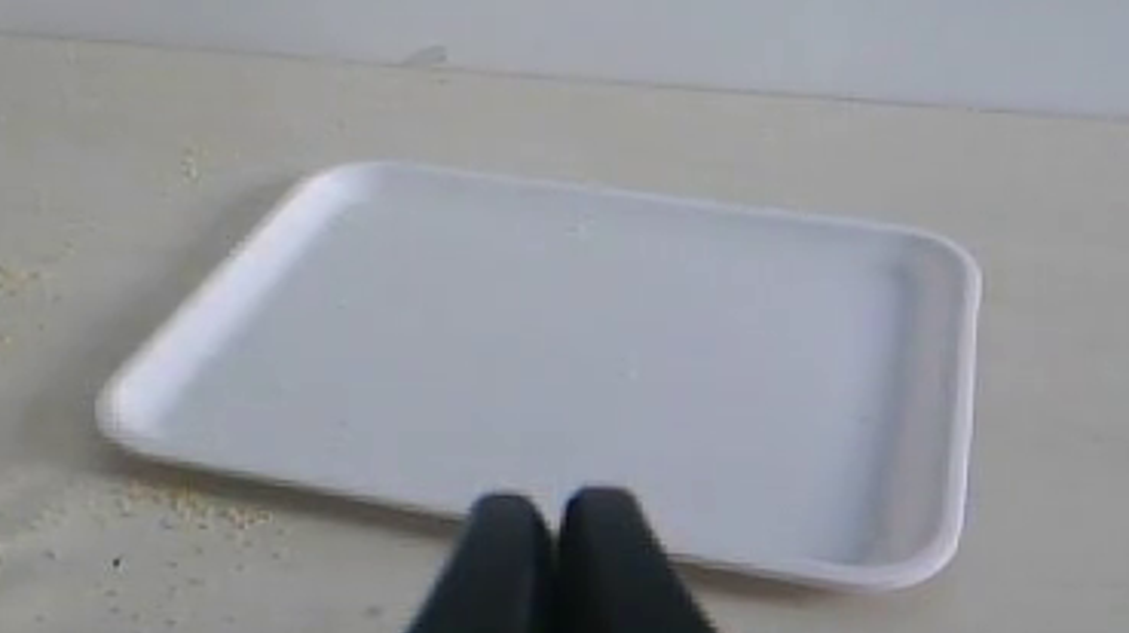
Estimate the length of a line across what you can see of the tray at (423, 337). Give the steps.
Physical size ≈ 26.6 cm
Edges: (177, 309), (971, 422)
Apparent size = √((971 - 177)² + (422 - 309)²) = 802 px
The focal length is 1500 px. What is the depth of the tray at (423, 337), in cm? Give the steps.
Depth = focal length × physical size / apparent size = 1500 × 26.6 / 802 = 49.8 cm
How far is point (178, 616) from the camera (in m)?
0.407
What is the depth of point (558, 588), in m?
0.098
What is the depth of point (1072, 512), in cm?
44.1
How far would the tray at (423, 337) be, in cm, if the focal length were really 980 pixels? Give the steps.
Depth = focal length × physical size / apparent size = 980 × 26.6 / 802 = 32.5 cm
